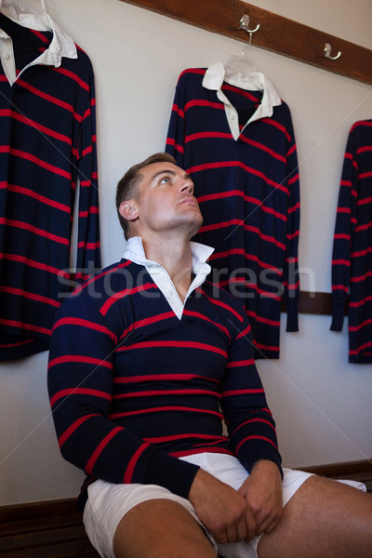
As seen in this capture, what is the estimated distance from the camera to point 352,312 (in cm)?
223

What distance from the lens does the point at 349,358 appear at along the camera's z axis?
226cm

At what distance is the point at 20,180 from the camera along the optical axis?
1.54 m

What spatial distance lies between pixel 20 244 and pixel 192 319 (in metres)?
0.66

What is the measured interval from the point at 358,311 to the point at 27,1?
1.95 meters

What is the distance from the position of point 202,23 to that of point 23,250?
4.28 ft

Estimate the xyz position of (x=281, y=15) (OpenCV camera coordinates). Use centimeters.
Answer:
(48, -132, 226)

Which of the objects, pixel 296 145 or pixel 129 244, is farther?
pixel 296 145

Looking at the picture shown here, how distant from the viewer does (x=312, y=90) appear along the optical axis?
2.34m

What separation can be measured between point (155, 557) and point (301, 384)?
5.00ft

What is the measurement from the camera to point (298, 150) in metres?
2.28

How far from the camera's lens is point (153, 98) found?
1914mm

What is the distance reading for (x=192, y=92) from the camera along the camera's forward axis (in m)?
1.89

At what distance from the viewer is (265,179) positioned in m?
2.02

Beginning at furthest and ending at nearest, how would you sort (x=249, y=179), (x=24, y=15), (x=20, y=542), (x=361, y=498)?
1. (x=249, y=179)
2. (x=24, y=15)
3. (x=20, y=542)
4. (x=361, y=498)

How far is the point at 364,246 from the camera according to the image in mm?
2270

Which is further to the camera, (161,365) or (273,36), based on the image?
(273,36)

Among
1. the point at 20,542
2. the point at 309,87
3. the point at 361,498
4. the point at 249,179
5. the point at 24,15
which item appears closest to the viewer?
the point at 361,498

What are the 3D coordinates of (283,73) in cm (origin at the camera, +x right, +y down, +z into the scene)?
(49, -103, 225)

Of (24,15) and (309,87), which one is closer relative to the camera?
(24,15)

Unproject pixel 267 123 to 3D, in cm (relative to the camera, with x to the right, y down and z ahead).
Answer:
(37, -71, 205)

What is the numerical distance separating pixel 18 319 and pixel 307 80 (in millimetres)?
1852

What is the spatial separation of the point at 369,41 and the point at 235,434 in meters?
2.35
